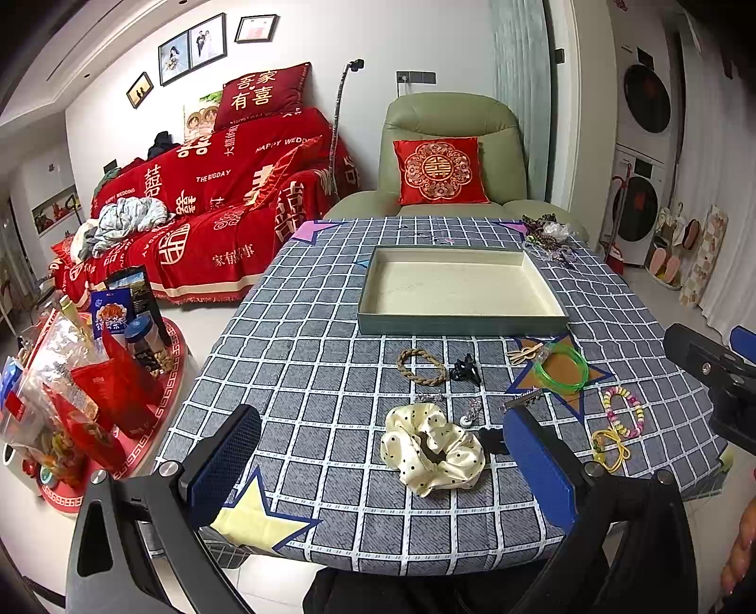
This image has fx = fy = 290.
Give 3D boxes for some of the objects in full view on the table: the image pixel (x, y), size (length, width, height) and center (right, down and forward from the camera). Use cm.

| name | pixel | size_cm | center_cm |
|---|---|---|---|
| cream polka dot scrunchie | [400, 450] | [8.7, 7.6, 4.9] | [4.7, 12.3, 22.6] |
| black hair claw clip | [466, 370] | [3.7, 2.4, 1.6] | [10.3, 7.1, 31.9] |

